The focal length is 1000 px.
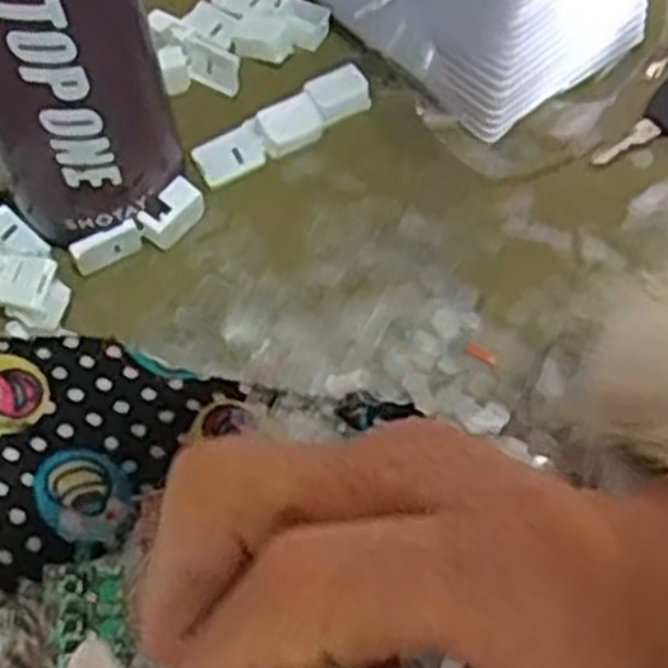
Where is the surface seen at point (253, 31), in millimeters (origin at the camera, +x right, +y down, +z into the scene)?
(-36, -136, 438)

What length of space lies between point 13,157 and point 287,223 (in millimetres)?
109

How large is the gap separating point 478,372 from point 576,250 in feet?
0.207

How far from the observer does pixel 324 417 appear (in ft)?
1.124

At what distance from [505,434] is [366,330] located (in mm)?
62

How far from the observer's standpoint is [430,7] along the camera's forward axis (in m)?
0.382

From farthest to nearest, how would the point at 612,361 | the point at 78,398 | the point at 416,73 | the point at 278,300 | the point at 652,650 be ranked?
the point at 416,73 > the point at 278,300 > the point at 78,398 > the point at 612,361 > the point at 652,650

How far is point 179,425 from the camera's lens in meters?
0.337

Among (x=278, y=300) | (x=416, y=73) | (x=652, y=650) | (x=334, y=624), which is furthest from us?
(x=416, y=73)

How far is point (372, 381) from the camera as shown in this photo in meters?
0.354

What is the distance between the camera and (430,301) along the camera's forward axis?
37.2 cm

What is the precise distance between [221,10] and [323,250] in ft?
0.467

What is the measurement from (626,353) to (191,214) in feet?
0.619

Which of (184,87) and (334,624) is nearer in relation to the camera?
(334,624)

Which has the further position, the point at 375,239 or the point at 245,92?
the point at 245,92

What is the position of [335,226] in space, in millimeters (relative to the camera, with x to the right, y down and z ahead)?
(1, -43, 395)

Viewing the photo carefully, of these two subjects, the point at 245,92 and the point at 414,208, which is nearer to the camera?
the point at 414,208

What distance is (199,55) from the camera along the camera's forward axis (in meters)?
0.434

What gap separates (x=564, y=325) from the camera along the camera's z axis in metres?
0.362

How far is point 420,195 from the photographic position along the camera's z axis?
0.398 metres

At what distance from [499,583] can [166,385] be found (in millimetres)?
197

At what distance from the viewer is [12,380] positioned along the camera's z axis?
33.7cm

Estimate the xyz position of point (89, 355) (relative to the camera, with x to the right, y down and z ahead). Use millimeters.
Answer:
(-84, 7, 342)
